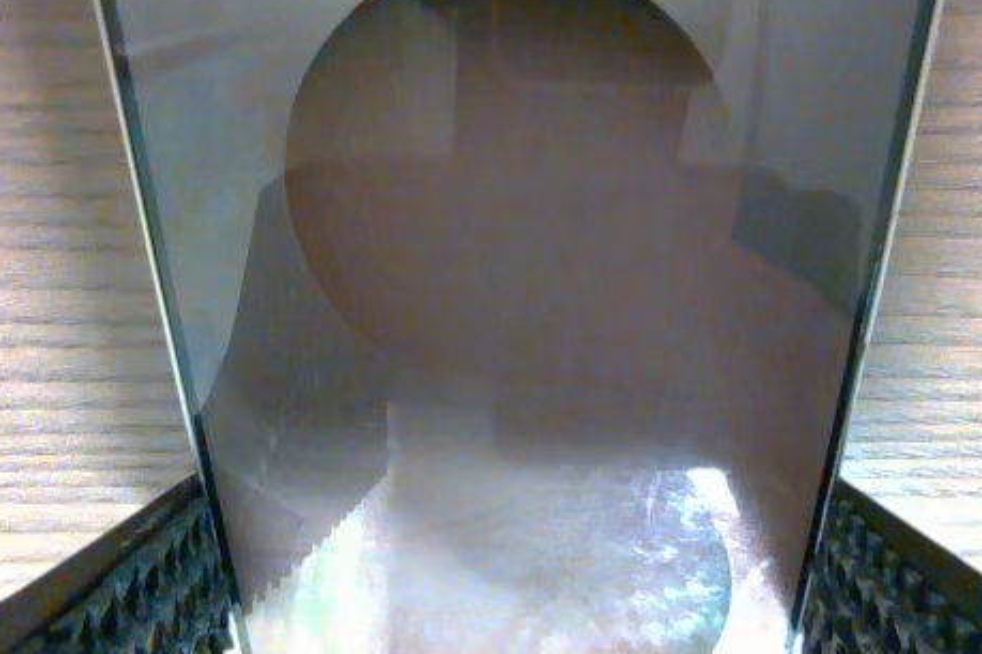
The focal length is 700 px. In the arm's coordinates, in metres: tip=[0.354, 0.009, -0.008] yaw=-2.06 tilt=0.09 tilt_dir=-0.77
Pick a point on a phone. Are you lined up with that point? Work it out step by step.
Phone: at (518, 112)
Going straight down, the gripper lands at: (524, 516)
Offset right in the picture ≈ -0.001 m
Offset up in the picture ≈ 0.056 m
Picture right, in the arm's axes = (cos(yaw), sin(yaw)) = (cos(-2.06), sin(-2.06)) = (-0.470, -0.883)
Picture up, in the arm's axes = (-sin(yaw), cos(yaw)) = (0.883, -0.470)
Move = offset right × picture right + offset up × picture up = -0.001 × (-0.470, -0.883) + 0.056 × (0.883, -0.470) = (0.050, -0.025) m
New position = tip + move = (0.354, 0.009) + (0.050, -0.025) = (0.404, -0.016) m
Length of the move = √(0.050² + (-0.025)²) = 0.056 m
Lined up (within 0.02 m)? 0.056 ≥ 0.02, so no
